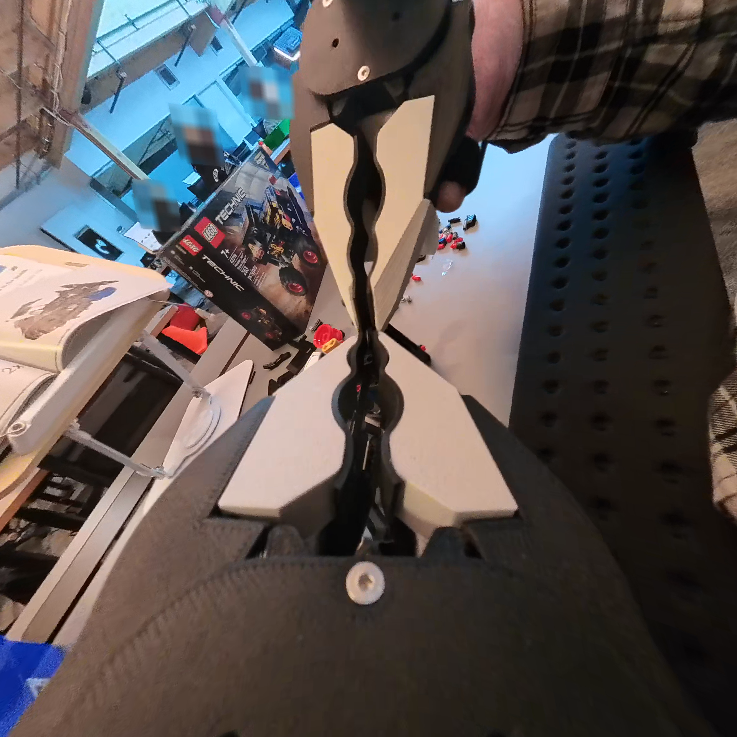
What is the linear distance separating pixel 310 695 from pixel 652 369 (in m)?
0.199

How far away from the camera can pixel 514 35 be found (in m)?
0.163

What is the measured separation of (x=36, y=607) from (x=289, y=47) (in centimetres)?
338.1

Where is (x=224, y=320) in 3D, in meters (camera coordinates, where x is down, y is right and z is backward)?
(-0.550, -1.641, -3.529)

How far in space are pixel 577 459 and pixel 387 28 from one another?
21.4cm

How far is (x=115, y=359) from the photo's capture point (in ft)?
1.192

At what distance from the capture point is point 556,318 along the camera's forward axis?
20.7 centimetres

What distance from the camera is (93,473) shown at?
1193 mm

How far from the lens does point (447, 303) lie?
1.028 ft

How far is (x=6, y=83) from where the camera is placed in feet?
12.956

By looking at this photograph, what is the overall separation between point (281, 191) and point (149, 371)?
116.5cm

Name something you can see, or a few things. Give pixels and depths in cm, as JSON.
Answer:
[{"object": "open instruction booklet", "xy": [52, 303], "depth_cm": 34.8}]

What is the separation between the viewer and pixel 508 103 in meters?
0.187

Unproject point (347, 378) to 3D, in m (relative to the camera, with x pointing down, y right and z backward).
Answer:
(0.003, -0.007, -0.102)

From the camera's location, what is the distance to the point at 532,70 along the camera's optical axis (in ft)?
0.580

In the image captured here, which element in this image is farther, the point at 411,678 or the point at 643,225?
the point at 643,225

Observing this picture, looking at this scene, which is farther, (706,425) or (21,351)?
(21,351)

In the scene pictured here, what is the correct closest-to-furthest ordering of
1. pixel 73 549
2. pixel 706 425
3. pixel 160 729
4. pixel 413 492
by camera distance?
pixel 160 729, pixel 413 492, pixel 706 425, pixel 73 549
